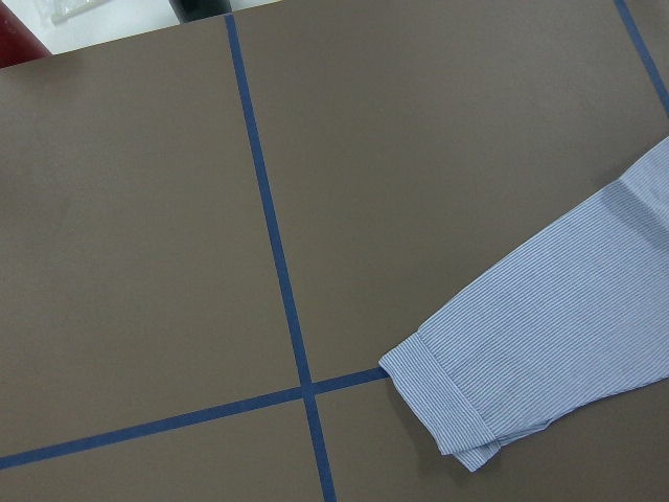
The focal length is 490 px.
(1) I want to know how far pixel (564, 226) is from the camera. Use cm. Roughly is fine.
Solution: Approximately 45 cm.
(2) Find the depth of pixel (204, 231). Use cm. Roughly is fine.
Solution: Approximately 46 cm.
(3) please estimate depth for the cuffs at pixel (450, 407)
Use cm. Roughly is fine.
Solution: Approximately 40 cm.
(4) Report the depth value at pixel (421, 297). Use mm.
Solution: Approximately 438 mm.
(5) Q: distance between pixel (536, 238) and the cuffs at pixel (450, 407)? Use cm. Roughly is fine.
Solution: Approximately 17 cm.
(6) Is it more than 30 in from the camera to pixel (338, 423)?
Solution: Nope.
